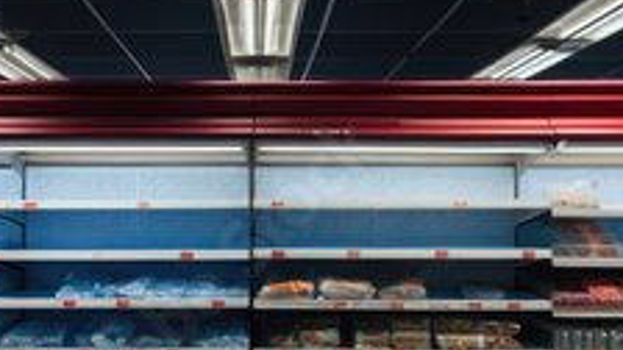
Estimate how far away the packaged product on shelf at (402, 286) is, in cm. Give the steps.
Edge pixels: (378, 291), (426, 290)
True size ≈ 25.7 cm
Apparent size = sqrt((426 - 378)^2 + (291 - 290)^2) = 48 px
Focal length ≈ 730 px
Distance = focal length * true size / apparent size = 730 * 25.7 / 48 = 390.9 cm
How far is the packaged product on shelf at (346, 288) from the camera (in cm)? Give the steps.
Edge pixels: (317, 288), (375, 288)
True size ≈ 30.6 cm
Apparent size = 375 - 317 = 58 px
Distance = focal length * true size / apparent size = 730 * 30.6 / 58 = 385.1 cm
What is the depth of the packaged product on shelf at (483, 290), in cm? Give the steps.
Edge pixels: (461, 291), (506, 291)
True size ≈ 24.9 cm
Apparent size = 506 - 461 = 45 px
Distance = focal length * true size / apparent size = 730 * 24.9 / 45 = 403.9 cm
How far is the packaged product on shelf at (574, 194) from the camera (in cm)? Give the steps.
Edge pixels: (548, 194), (599, 194)
True size ≈ 26.9 cm
Apparent size = 599 - 548 = 51 px
Distance = focal length * true size / apparent size = 730 * 26.9 / 51 = 385.0 cm
